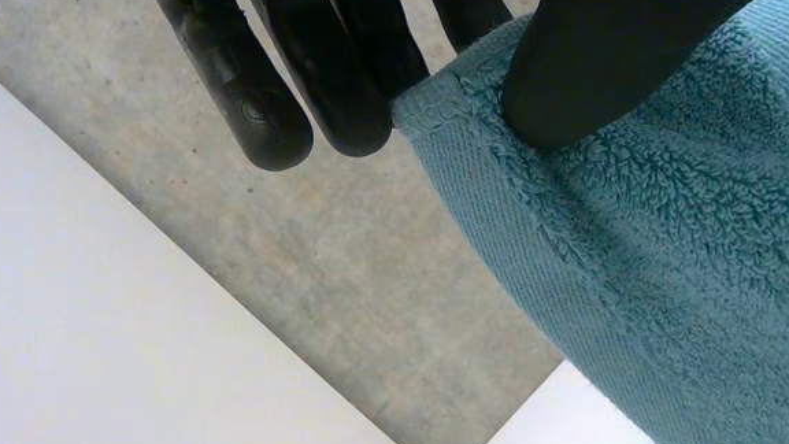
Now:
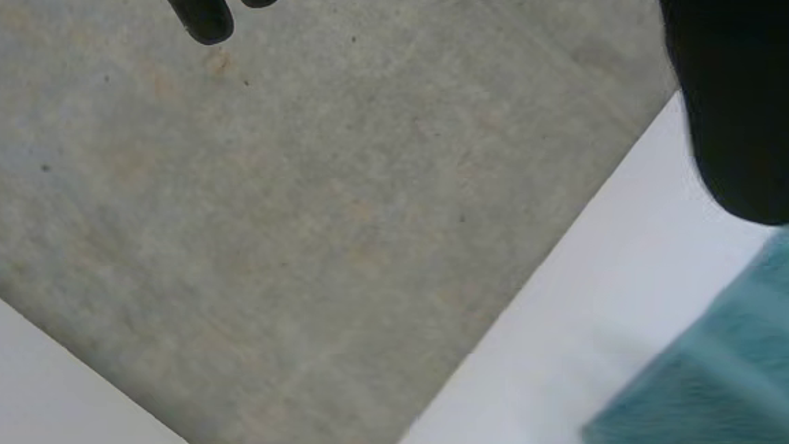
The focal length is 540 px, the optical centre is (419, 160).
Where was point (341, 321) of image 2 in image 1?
[467, 319]
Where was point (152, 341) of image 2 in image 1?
[323, 325]
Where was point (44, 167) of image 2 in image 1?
[249, 190]
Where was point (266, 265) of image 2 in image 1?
[411, 272]
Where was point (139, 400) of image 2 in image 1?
[312, 368]
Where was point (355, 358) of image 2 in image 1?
[477, 349]
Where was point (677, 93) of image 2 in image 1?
hidden
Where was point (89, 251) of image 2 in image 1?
[280, 254]
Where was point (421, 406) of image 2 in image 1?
[528, 391]
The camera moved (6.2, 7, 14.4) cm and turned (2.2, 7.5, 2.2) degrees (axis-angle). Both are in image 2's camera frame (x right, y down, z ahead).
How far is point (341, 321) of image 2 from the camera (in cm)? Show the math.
Match in image 1: (467, 319)
Lens distortion: small
With the camera's turn undone = (467, 319) rotated by (-2.2, -7.5, -2.2) degrees = (403, 341)
Disparity in x = 403 - 341 = 62 px
Pixels from centre = 403 - 419 = -16 px
Depth = (focal length · move right - pixels from centre · move ahead) / disparity = (540 · 6.2 - (-16) · 14.4) / 62 = (3348 - (-230.4)) / 62 = 3578.4 / 62 = 57.7 cm
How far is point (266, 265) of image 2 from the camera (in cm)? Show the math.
Match in image 1: (411, 272)
Lens distortion: small
With the camera's turn undone = (411, 272) rotated by (-2.2, -7.5, -2.2) degrees = (344, 297)
Disparity in x = 344 - 266 = 78 px
Pixels from centre = 344 - 419 = -75 px
Depth = (focal length · move right - pixels from centre · move ahead) / disparity = (540 · 6.2 - (-75) · 14.4) / 78 = (3348 - (-1080)) / 78 = 4428 / 78 = 56.8 cm
